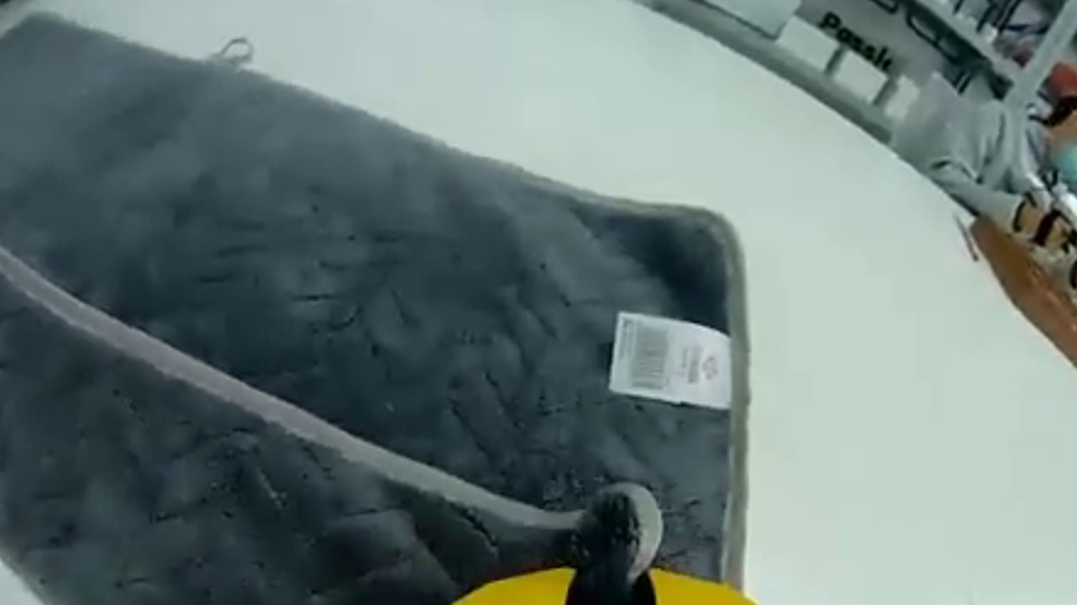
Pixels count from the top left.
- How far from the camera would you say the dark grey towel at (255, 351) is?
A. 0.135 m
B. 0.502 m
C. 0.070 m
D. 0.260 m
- A. 0.135 m
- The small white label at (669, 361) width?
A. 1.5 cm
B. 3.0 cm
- B. 3.0 cm
